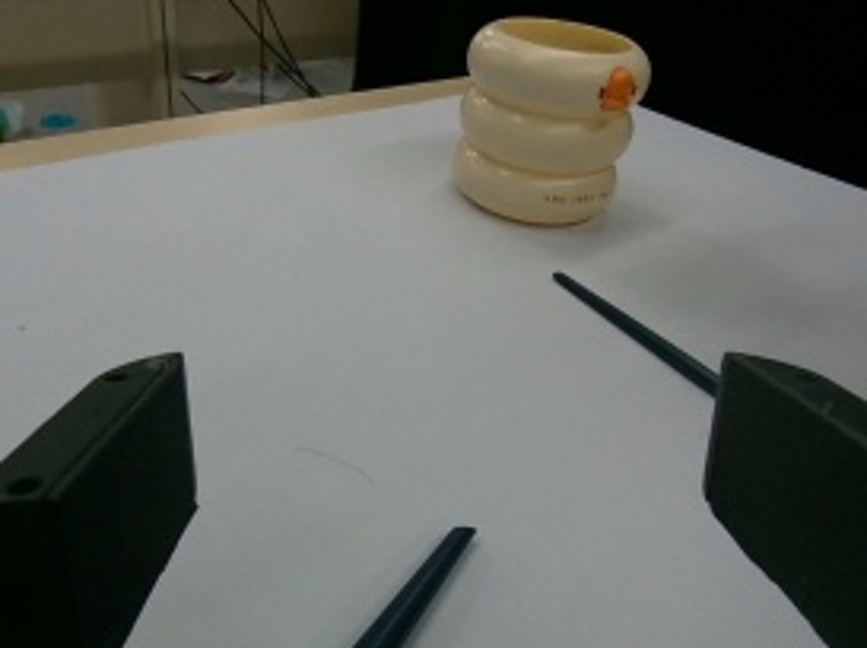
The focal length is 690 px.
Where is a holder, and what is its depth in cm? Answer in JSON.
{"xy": [547, 119], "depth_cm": 36.6}
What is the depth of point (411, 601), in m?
0.19
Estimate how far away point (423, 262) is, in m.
0.36
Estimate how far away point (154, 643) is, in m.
0.18
